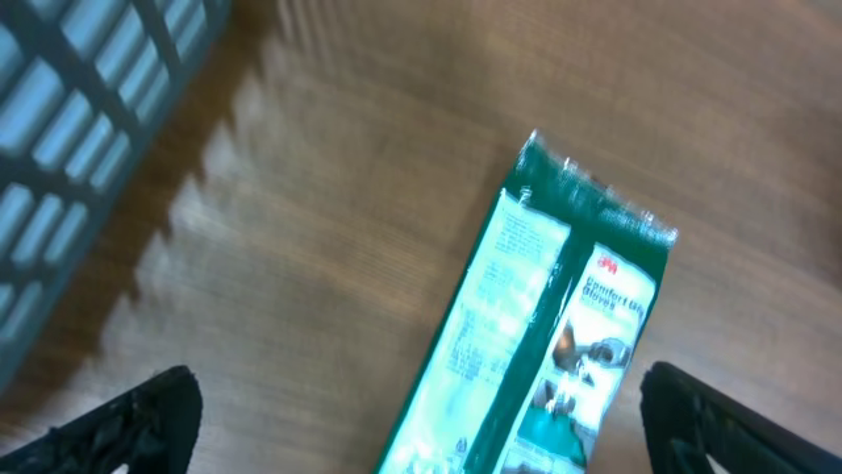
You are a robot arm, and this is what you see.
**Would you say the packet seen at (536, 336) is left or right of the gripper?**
right

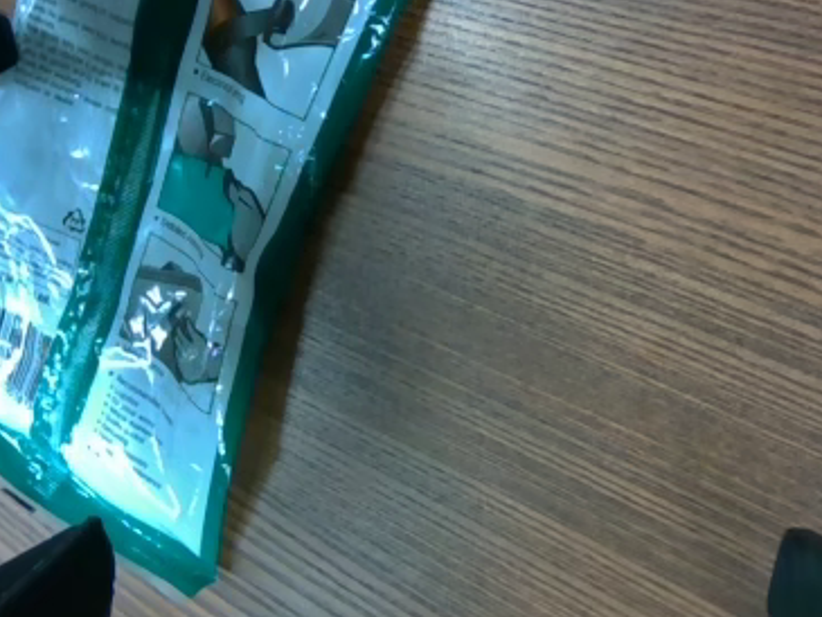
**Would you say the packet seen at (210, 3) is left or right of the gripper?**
left

